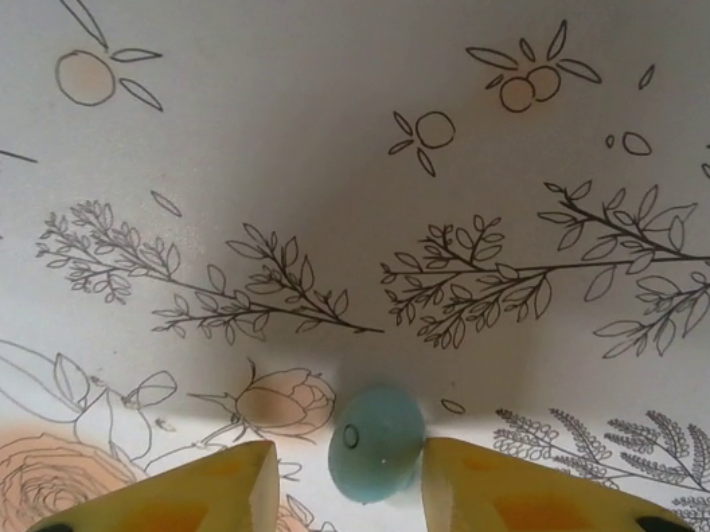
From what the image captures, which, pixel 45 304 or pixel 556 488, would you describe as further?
pixel 45 304

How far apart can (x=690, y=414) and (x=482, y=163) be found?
0.220 feet

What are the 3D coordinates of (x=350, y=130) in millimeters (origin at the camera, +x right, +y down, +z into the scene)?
(-1, -20, 79)

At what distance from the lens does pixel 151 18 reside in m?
0.07

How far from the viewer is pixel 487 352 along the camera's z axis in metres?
0.10

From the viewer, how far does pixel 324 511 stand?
11.3 centimetres

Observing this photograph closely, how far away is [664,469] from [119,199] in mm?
117

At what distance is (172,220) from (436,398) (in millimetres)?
58

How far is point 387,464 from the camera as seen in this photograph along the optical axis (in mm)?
96

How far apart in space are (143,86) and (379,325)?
2.14 inches

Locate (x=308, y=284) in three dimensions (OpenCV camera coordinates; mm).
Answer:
(-8, 3, 90)

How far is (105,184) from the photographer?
82mm

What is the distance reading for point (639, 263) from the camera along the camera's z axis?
89 mm

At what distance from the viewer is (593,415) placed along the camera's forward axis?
4.03 inches

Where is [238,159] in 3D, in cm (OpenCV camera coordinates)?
(-1.8, -1.7, 8.1)

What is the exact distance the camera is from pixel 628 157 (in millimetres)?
81

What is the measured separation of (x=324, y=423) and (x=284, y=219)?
4.3cm

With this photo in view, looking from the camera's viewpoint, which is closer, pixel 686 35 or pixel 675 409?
pixel 686 35

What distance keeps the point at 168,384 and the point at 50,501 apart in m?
0.04

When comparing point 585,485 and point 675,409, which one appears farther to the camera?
point 675,409

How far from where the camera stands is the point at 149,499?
0.230 feet
